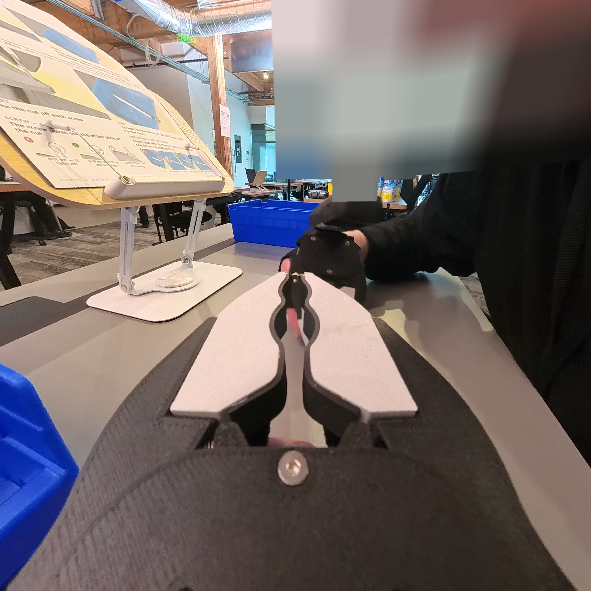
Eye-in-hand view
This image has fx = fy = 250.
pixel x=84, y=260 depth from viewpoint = 2.75 meters
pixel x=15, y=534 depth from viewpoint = 0.11 meters
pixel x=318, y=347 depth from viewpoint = 0.08 meters
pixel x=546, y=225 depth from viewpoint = 0.25 meters
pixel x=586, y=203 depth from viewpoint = 0.21 meters
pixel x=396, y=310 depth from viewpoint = 0.39 meters
